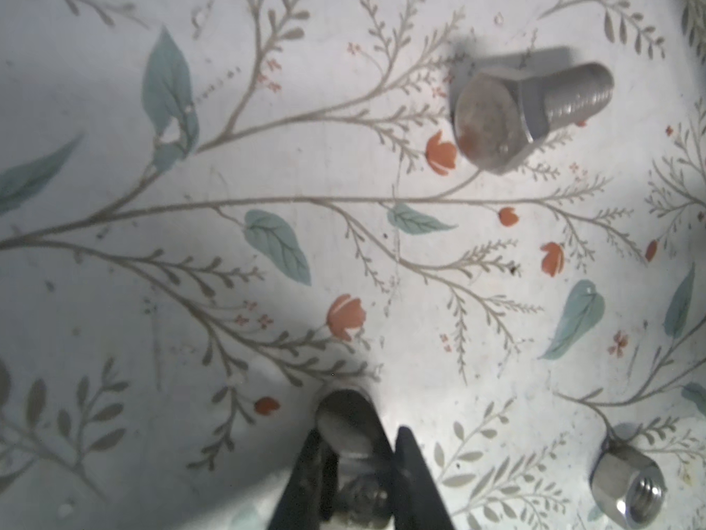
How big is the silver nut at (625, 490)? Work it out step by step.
True size ≈ 2.6 cm
Opposite edges: (608, 516), (648, 457)
Size in pixels = sqrt((648 - 608)^2 + (516 - 457)^2) = 71 px
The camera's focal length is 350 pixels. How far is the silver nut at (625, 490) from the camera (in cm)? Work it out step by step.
Distance = focal length * true size / size in pixels = 350 * 2.6 / 71 = 12.8 cm
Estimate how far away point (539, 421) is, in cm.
12.9
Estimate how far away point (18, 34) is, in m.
0.072
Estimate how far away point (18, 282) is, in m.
0.075
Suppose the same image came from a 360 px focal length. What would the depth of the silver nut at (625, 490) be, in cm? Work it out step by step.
Distance = focal length * true size / size in pixels = 360 * 2.6 / 71 = 13.2 cm
